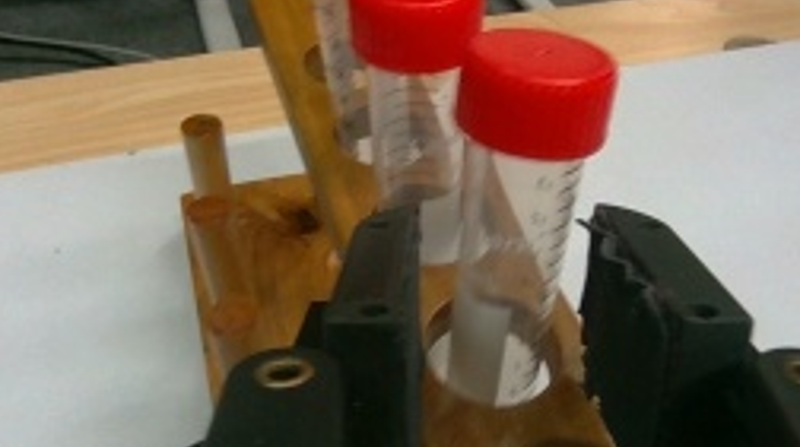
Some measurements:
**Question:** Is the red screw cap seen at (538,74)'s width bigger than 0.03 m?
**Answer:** no

